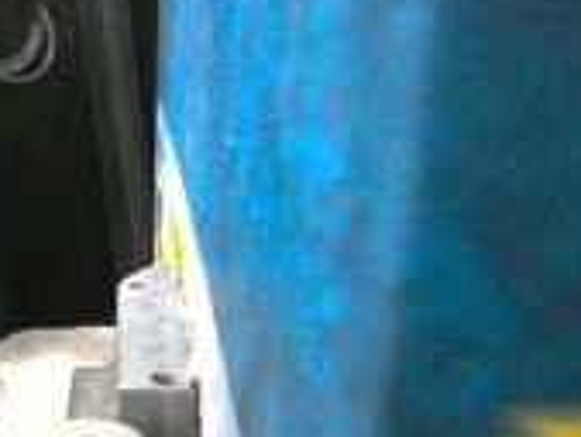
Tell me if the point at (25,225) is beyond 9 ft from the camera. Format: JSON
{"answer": false}
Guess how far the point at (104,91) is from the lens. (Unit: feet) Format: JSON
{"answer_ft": 5.2}
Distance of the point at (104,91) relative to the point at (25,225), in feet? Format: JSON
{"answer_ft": 1.4}
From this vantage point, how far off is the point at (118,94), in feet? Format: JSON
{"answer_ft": 5.2}
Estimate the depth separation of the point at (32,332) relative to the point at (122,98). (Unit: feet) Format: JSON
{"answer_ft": 1.1}
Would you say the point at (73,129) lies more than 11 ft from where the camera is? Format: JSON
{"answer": false}
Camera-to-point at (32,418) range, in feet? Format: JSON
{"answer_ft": 5.6}
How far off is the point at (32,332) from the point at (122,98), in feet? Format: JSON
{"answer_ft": 2.4}
